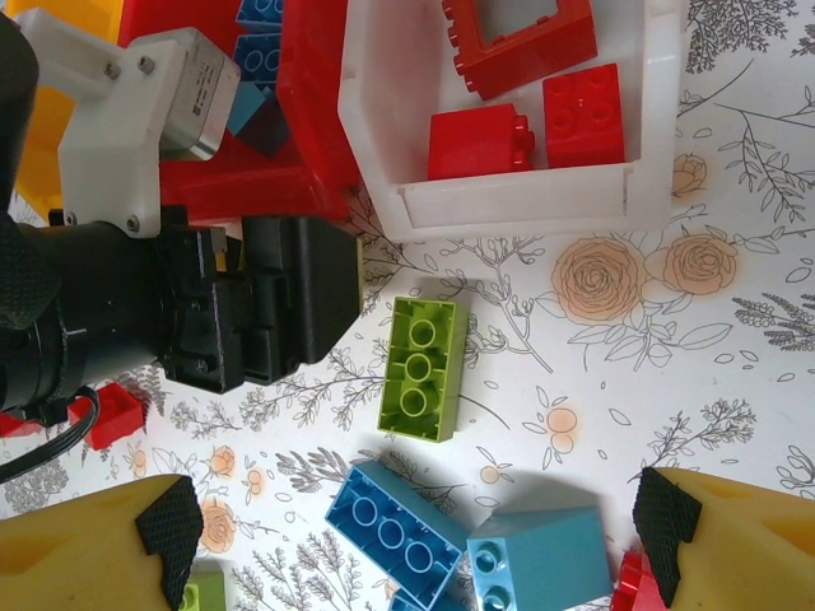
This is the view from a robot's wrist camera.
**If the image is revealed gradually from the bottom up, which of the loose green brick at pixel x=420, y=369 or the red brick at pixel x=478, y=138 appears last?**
the red brick

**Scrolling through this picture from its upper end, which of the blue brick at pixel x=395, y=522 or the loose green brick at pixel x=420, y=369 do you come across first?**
the loose green brick

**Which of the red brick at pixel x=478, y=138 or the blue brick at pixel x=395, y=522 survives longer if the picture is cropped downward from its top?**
the blue brick

